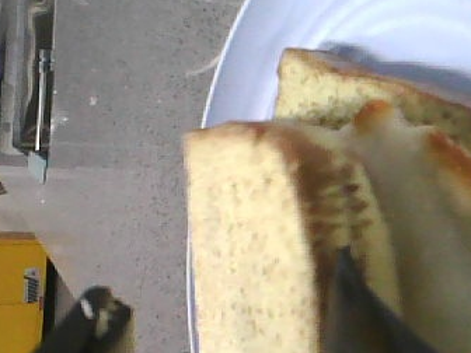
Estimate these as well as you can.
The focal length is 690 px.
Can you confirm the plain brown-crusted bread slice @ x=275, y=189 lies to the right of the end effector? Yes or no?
yes

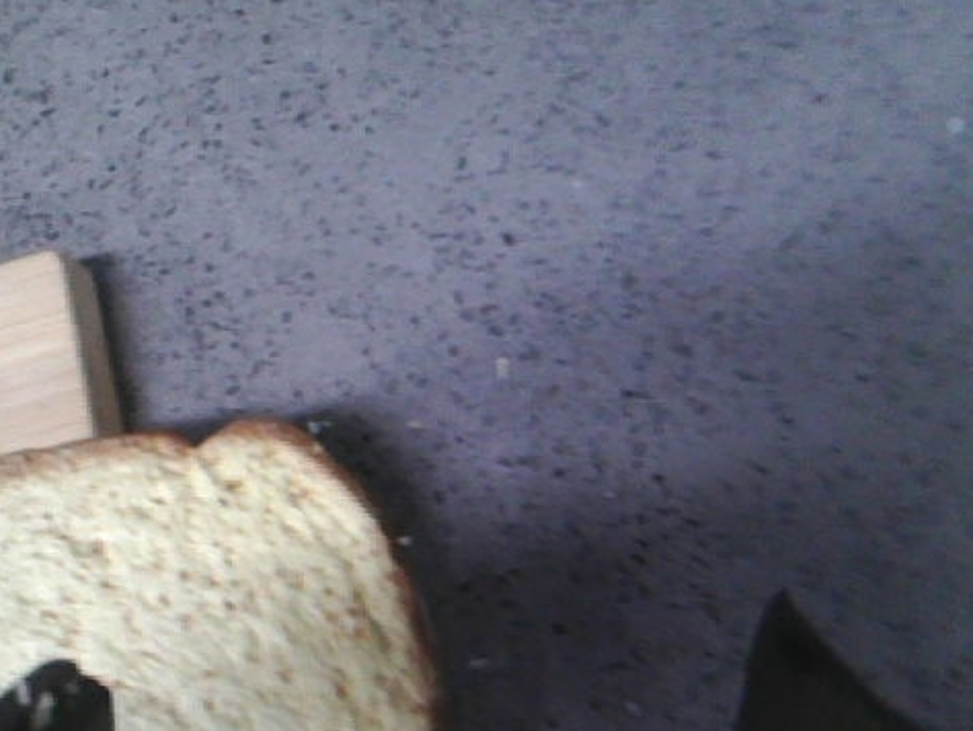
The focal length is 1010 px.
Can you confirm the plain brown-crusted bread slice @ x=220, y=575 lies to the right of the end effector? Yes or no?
no

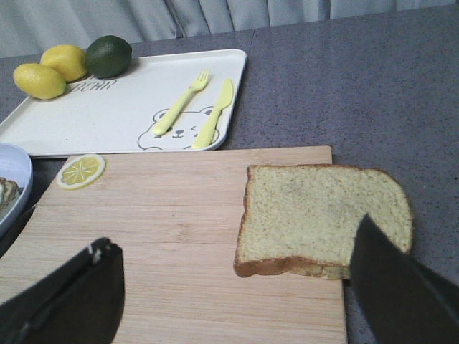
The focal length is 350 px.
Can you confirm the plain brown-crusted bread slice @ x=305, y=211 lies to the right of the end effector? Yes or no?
yes

